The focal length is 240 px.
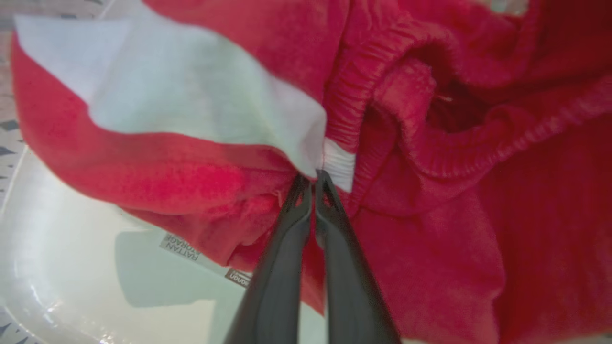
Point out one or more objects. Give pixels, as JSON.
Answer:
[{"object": "red waistband", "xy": [344, 95]}]

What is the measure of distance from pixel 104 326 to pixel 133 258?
0.044 metres

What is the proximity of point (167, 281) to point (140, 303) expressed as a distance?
0.067 feet

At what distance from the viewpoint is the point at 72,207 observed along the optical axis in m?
0.113

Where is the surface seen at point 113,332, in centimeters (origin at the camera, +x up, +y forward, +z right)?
(-9.6, 12.7, -11.0)

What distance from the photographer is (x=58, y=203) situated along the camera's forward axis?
10.9cm

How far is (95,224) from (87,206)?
11mm

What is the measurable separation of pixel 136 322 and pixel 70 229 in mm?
65

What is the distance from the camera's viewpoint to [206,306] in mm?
138

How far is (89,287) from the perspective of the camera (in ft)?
0.404

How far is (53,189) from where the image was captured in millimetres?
106

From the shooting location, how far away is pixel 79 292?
4.79 inches

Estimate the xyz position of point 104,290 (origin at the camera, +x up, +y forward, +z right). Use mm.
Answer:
(-71, 126, -113)

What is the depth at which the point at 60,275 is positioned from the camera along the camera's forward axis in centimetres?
11.7

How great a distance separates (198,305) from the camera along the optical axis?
0.450ft
